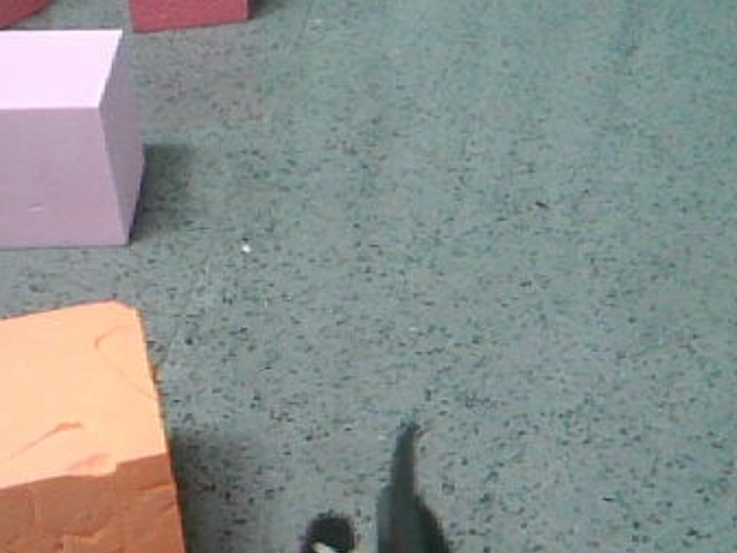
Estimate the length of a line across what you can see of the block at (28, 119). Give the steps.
Actual size ≈ 8.1 cm
Endpoints: (26, 31), (32, 245)
Size in the image = √((32 − 26)² + (245 − 31)²) = 214 px
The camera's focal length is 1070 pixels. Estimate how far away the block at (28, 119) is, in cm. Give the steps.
Depth = focal length × actual size ÷ size in the image = 1070 × 8.1 ÷ 214 = 40.5 cm
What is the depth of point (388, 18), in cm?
56.2
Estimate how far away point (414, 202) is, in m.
0.43
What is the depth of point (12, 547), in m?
0.25
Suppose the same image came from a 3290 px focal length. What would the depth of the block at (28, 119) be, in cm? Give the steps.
Depth = focal length × actual size ÷ size in the image = 3290 × 8.1 ÷ 214 = 124.5 cm
